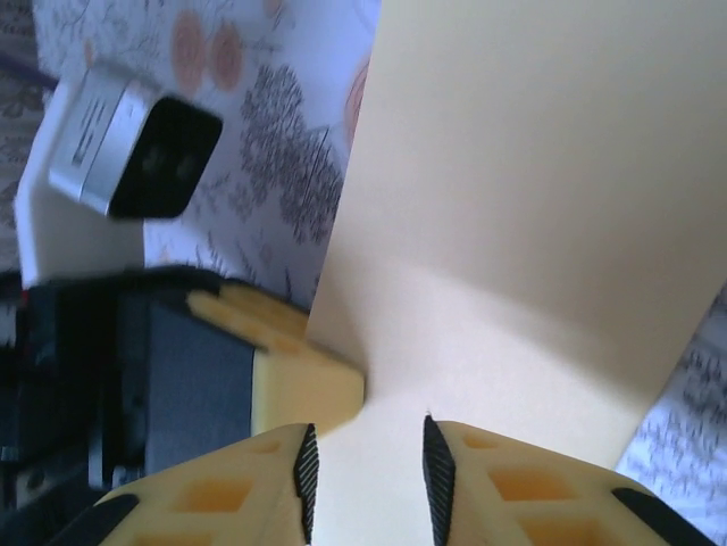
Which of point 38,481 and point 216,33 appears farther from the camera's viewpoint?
point 216,33

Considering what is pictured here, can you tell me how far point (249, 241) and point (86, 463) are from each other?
0.11 metres

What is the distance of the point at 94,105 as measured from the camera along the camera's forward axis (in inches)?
5.02

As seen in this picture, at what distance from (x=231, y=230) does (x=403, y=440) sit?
5.29 inches

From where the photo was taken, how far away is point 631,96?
0.09 metres

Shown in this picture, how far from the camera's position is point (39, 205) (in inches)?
5.14

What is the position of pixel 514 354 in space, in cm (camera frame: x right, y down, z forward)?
(4.0, 2.2, 12.1)

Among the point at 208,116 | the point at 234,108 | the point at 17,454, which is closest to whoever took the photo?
the point at 17,454

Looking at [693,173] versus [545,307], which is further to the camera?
[545,307]

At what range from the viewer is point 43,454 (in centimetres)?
12.3

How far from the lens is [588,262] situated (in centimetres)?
10.4

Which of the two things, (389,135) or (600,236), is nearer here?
(600,236)

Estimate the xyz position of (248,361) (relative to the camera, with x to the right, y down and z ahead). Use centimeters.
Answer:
(-3.2, 2.4, 11.9)

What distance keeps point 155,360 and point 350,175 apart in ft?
0.28

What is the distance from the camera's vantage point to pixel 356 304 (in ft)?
0.51

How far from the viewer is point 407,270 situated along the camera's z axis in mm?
141

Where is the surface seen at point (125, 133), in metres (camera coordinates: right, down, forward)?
(-0.070, -0.040, 0.127)

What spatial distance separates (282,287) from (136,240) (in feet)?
0.20

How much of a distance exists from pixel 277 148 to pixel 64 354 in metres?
0.11

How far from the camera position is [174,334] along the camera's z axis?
0.12 m

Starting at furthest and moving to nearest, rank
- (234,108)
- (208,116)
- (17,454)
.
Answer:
(234,108) > (208,116) > (17,454)

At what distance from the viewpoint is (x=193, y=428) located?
12.4 cm

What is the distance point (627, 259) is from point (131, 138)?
13.4cm
